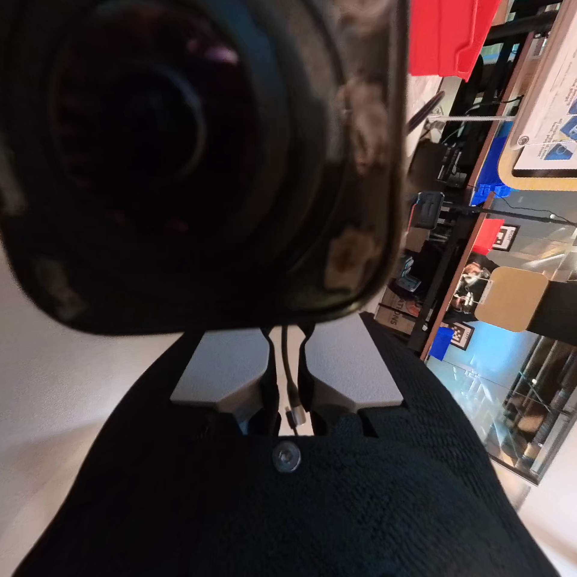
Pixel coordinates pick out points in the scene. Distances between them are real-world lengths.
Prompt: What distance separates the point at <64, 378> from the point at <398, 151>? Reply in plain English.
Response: Going straight from the point at <64, 378> to the point at <398, 151> covers 193 mm.

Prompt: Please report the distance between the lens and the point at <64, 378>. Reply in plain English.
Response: Seen from the camera, the point at <64, 378> lies at a depth of 140 mm.

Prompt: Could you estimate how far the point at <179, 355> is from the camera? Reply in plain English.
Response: The picture puts the point at <179, 355> at a depth of 78 mm.

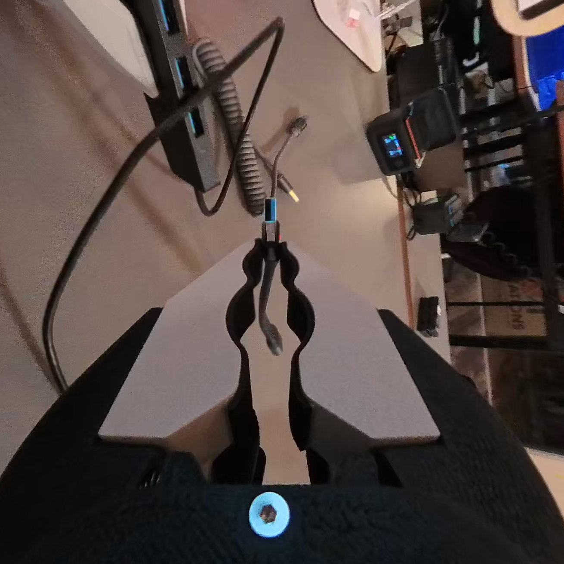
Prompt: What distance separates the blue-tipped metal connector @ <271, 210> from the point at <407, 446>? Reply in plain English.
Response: Going straight from the blue-tipped metal connector @ <271, 210> to the point at <407, 446> covers 97 mm.

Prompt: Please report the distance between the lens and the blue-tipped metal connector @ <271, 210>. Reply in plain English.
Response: Seen from the camera, the blue-tipped metal connector @ <271, 210> lies at a depth of 137 mm.

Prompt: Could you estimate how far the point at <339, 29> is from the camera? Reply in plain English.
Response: The picture puts the point at <339, 29> at a depth of 420 mm.

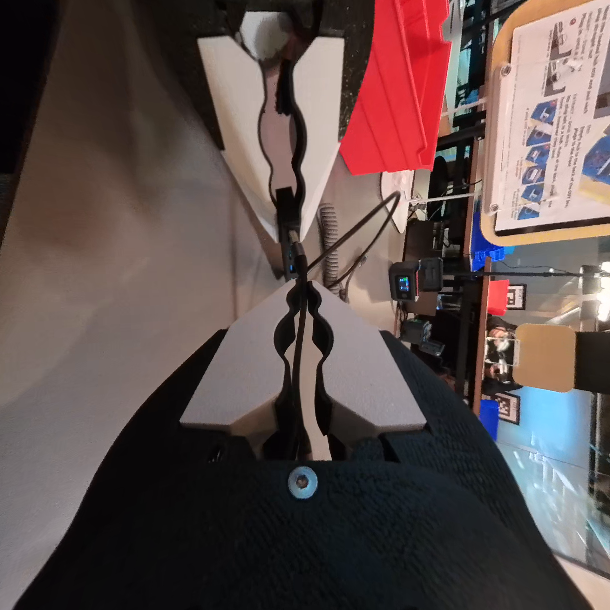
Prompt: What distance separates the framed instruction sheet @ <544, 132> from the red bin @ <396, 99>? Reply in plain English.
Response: Going straight from the framed instruction sheet @ <544, 132> to the red bin @ <396, 99> covers 336 mm.

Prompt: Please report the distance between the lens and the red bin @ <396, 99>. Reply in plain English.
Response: Seen from the camera, the red bin @ <396, 99> lies at a depth of 239 mm.

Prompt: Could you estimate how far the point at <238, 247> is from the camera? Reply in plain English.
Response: The picture puts the point at <238, 247> at a depth of 209 mm.

